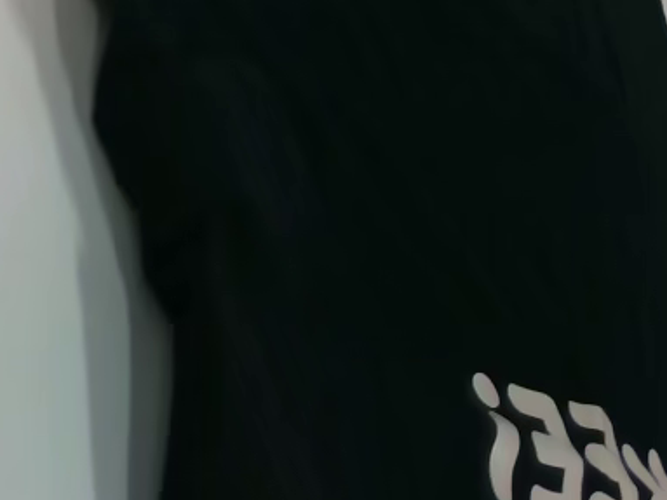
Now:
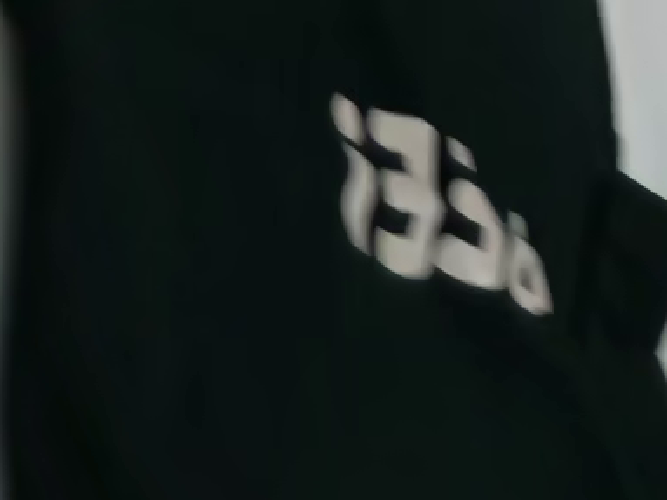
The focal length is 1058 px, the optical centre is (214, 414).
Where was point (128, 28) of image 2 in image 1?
out of view
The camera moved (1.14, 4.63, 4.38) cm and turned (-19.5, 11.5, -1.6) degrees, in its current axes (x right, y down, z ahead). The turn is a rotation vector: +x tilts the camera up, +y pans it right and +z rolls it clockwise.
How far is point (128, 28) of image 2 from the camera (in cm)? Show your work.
In image 1: out of view, so can't triangulate
Depth ≈ 24.4 cm
